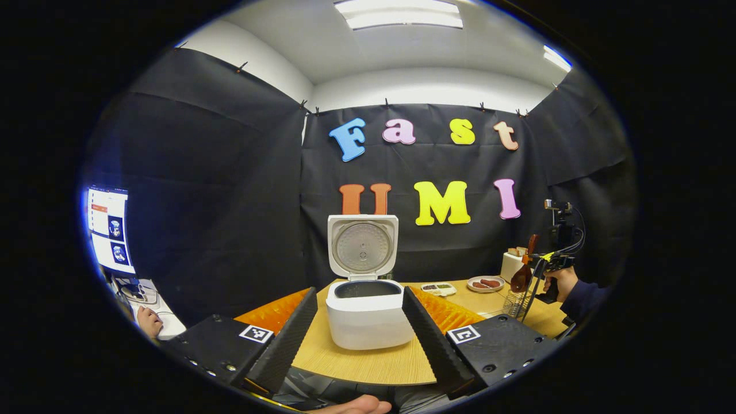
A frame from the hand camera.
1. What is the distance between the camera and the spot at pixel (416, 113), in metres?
1.177 metres
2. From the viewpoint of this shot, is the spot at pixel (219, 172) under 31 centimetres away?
no
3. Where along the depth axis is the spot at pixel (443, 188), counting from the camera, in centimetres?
110.4 centimetres
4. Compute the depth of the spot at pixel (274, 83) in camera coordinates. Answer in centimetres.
128.6 centimetres
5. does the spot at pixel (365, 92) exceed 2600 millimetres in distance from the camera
no
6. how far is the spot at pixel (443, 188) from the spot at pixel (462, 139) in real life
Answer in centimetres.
46.0 centimetres
